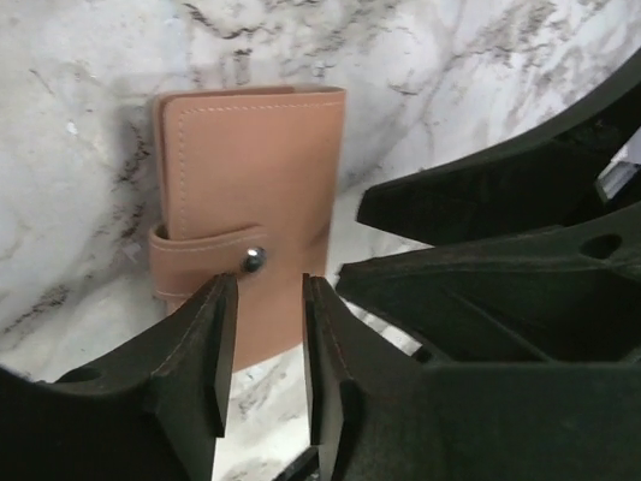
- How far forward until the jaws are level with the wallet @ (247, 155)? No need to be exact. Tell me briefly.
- To be level with the wallet @ (247, 155), the gripper must still advance 3 centimetres.
